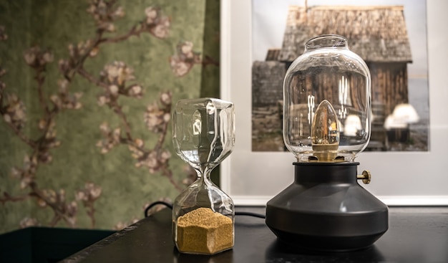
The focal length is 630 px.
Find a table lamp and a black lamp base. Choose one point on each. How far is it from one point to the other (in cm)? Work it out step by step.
Table lamp: pixel (328, 153), depth ≈ 68.8 cm
Black lamp base: pixel (326, 210), depth ≈ 64.2 cm
Difference in the image plane ≈ 5.7 cm
Depth difference = 68.8 - 64.2 = 4.6 cm
Total distance = √(difference in the image plane² + depth difference²) = √(5.7² + 4.6²) = 7.3 cm
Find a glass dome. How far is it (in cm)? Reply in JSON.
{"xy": [326, 102], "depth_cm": 70.9}
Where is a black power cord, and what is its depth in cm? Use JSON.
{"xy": [170, 208], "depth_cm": 94.1}
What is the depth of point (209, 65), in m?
1.062
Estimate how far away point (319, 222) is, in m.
0.640
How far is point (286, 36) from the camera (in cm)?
102.4
